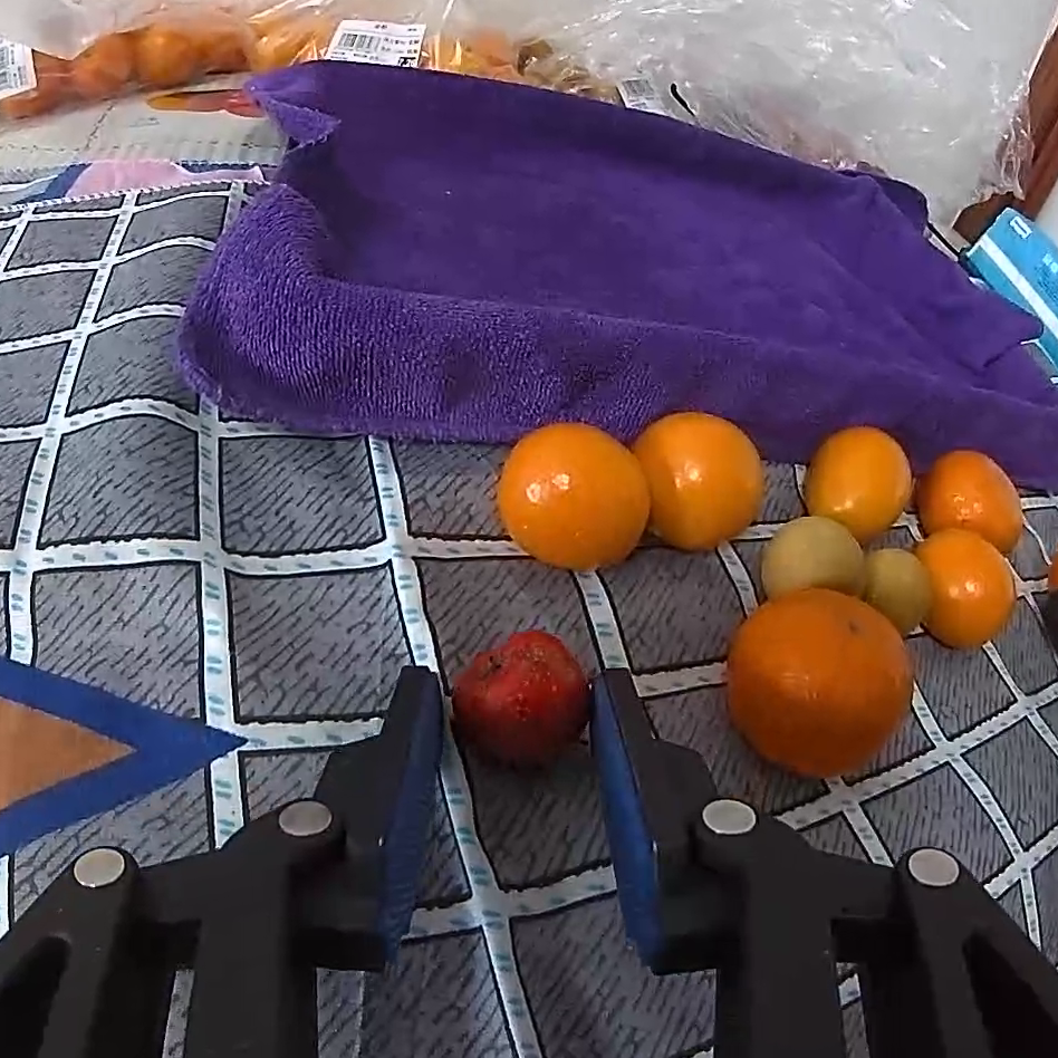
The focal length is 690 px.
How wide is the small red fruit at <522, 696>, so I know how far to open the claw?
A. 1.4 centimeters
B. 2.4 centimeters
B
What's the distance from my viewpoint to the small red fruit at <522, 696>?
A. 11.3 centimeters
B. 17.8 centimeters
A
